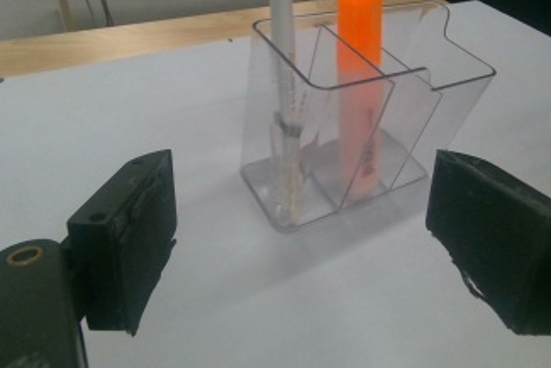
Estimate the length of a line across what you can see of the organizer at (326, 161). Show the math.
Real span ≈ 13.5 cm
Edge pixels: (244, 129), (475, 102)
Span in the image = √((475 − 244)² + (129 − 102)²) = 233 px
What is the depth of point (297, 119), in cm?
16.2
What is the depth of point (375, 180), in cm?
22.6
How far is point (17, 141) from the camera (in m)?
0.24
